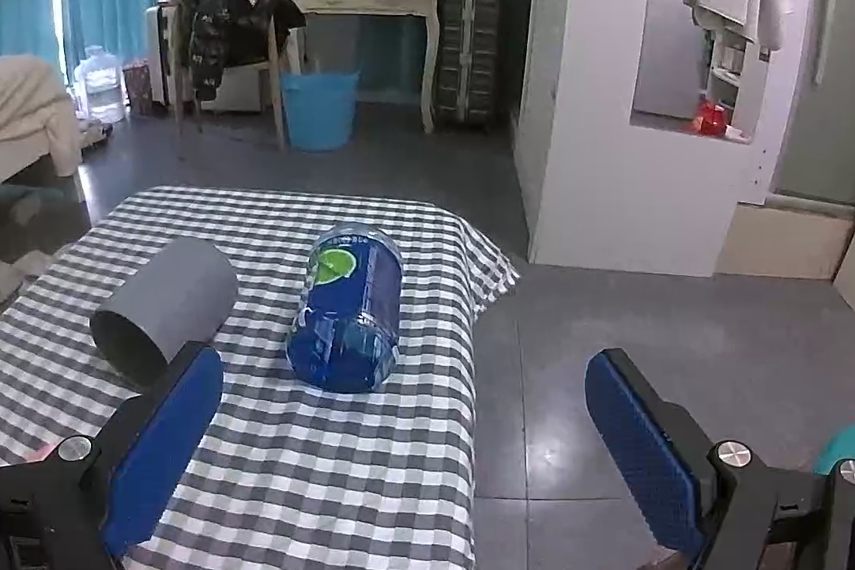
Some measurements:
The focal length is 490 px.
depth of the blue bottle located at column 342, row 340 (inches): 10.7
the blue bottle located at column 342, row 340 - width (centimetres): 6.1
